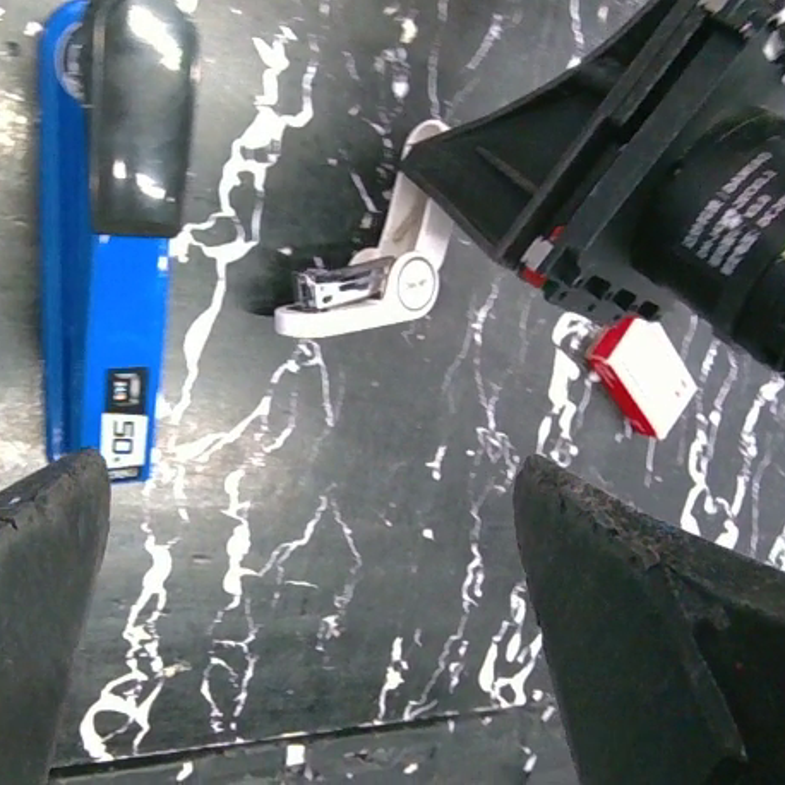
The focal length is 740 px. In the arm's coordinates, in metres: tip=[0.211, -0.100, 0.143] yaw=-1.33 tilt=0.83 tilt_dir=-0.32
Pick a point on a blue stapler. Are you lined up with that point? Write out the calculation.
Blue stapler: pixel (119, 43)
Where the gripper would land if lowered vertically: (160, 387)
Error right in the image ~ -0.013 m
Error up in the image ~ 0.093 m
Image right, in the arm's axes = (cos(yaw), sin(yaw)) = (cos(-1.33), sin(-1.33)) = (0.238, -0.971)
Image up, in the arm's axes = (-sin(yaw), cos(yaw)) = (0.971, 0.238)
Move = error right * image right + error up * image up = -0.013 * (0.238, -0.971) + 0.093 * (0.971, 0.238) = (0.087, 0.035) m
Goal = tip + move = (0.211, -0.100) + (0.087, 0.035) = (0.298, -0.065) m
Length of the move = sqrt(0.087**2 + 0.035**2) = 0.094 m
Lined up (within 0.02 m)? 0.094 >= 0.02, so no
